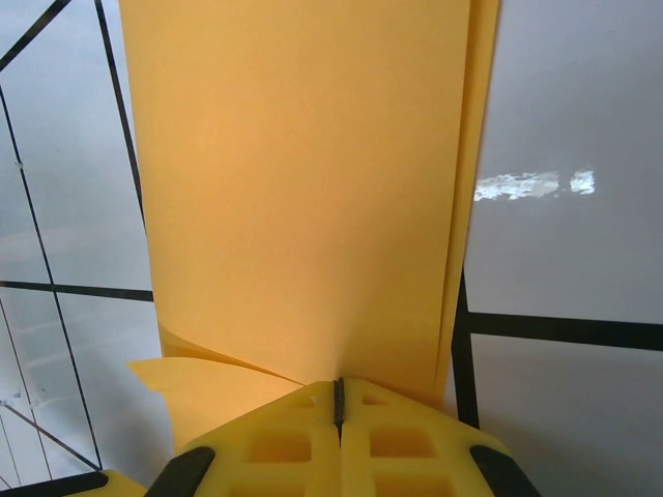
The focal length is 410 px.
Distance from camera to point (82, 339): does it exceed 5 inches? Return a boolean.
true

what is distance of point (116, 206) to the camera
Answer in inches.
Maybe 5.5 inches.

Depth reading at point (642, 467), in inches?
Roughly 2.4 inches.

Quick one: depth of point (522, 461), in inches?
2.9 inches from the camera.

